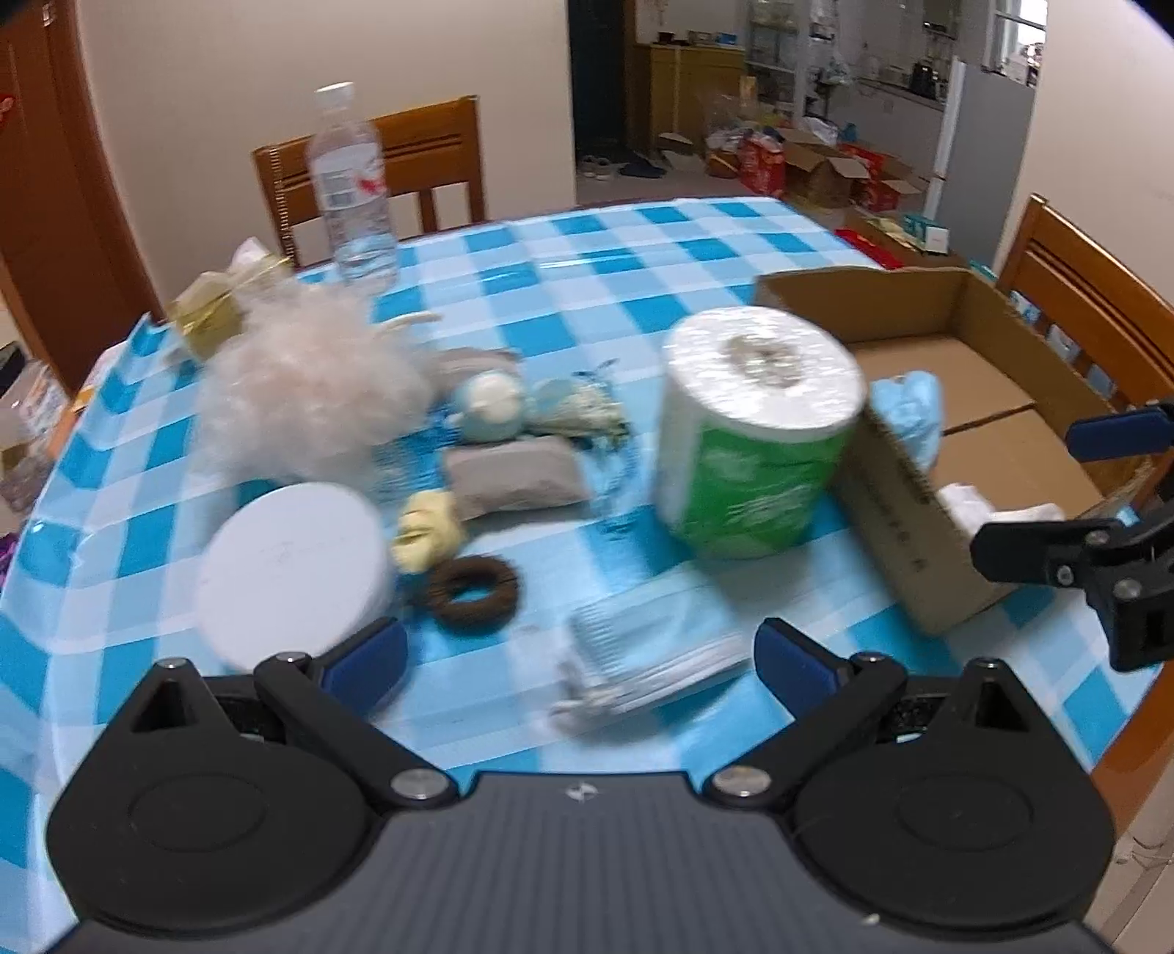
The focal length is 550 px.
From the image, estimate how long the grey pouch located at (519, 475) really is.
A. 13 mm
B. 23 mm
C. 78 mm
D. 43 mm
Answer: C. 78 mm
Which object, the white lid located at (295, 571) or the pale blue round plush toy located at (491, 402), has more distance to the camera?
A. the white lid
B. the pale blue round plush toy
Answer: B. the pale blue round plush toy
How far back from the lens is the grey pouch located at (519, 475)?
A. 311 mm
B. 547 mm
Answer: A. 311 mm
How wide should I open the fingers to get around the pale blue round plush toy located at (491, 402)?
A. 13 mm
B. 24 mm
C. 77 mm
D. 43 mm
Answer: D. 43 mm
